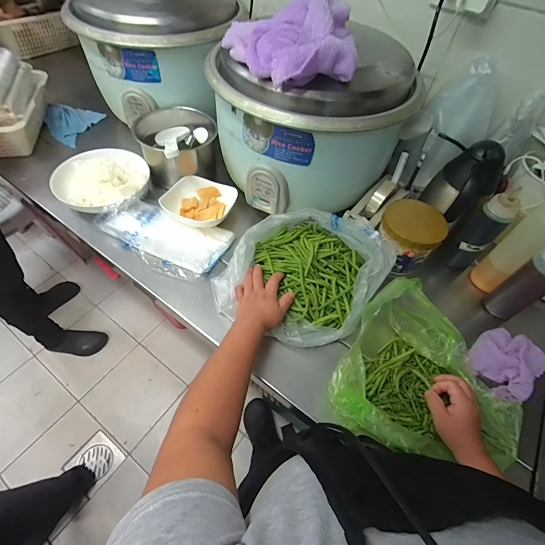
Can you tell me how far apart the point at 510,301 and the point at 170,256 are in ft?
2.194

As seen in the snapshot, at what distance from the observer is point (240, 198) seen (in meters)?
0.753

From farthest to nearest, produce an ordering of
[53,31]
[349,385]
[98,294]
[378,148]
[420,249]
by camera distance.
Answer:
[98,294] > [53,31] > [378,148] > [420,249] > [349,385]

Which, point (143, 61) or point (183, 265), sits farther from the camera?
point (143, 61)

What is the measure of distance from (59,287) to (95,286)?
15.5 cm

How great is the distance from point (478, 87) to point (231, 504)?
780mm

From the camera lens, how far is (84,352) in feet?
4.223

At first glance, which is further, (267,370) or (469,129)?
(469,129)

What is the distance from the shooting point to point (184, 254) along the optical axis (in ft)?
2.032

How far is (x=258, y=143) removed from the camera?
579 millimetres

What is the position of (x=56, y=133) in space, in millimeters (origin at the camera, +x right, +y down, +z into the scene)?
(-611, -395, 851)

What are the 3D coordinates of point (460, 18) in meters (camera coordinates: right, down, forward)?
(0.392, -0.528, 0.625)

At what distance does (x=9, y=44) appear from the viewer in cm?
103.1

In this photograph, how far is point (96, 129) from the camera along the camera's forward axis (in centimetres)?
90.0

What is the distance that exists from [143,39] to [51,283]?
1.262 meters

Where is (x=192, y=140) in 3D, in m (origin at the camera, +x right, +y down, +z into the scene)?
(-0.174, -0.289, 0.656)

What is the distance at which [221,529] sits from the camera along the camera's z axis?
0.657 ft

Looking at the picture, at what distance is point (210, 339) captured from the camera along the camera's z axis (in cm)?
53.9

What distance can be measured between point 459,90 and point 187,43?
0.608m

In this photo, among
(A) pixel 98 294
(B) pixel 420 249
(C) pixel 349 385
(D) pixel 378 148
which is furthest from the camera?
(A) pixel 98 294

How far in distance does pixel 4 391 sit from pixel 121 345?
0.449 metres

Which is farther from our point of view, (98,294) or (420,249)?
(98,294)

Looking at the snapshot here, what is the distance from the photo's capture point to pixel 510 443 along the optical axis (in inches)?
18.34
